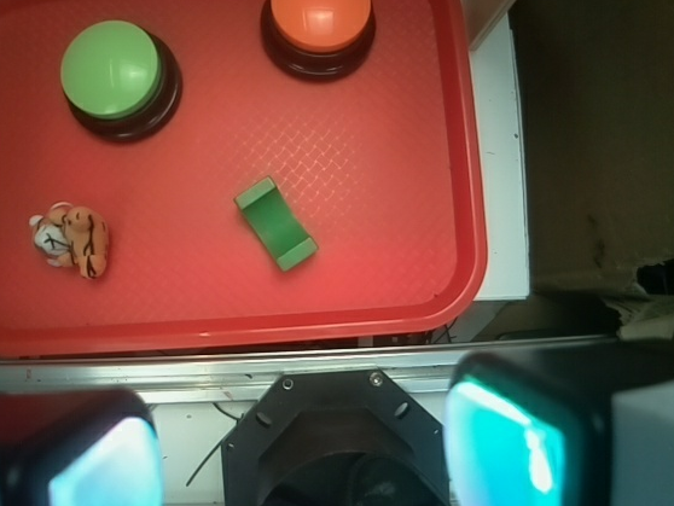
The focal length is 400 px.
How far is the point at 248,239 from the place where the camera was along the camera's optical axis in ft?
0.967

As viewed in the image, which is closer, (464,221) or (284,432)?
(284,432)

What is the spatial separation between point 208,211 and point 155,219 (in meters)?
0.040

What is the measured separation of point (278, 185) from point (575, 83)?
0.787ft

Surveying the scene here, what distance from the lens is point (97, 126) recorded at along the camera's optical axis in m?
0.273

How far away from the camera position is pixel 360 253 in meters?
0.304

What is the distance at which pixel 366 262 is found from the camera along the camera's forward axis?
304mm

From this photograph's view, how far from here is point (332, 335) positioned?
0.290m

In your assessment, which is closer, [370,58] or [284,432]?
[284,432]

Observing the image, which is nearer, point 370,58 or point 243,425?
point 243,425

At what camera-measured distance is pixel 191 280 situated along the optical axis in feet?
0.944

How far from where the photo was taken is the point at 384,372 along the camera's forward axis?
29.0 cm

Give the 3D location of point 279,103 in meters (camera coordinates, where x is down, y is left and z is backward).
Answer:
(-0.114, 0.043, -0.304)

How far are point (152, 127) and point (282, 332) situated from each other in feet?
0.590

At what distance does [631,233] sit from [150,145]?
35.8cm

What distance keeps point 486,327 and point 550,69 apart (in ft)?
0.695

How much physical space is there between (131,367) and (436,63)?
0.330 metres

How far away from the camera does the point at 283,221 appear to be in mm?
282

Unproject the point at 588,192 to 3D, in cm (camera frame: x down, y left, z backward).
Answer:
(-4.7, -19.6, -31.5)

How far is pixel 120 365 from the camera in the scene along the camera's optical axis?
0.896 feet

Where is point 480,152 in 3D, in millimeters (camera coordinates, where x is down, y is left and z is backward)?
(-75, -107, -306)
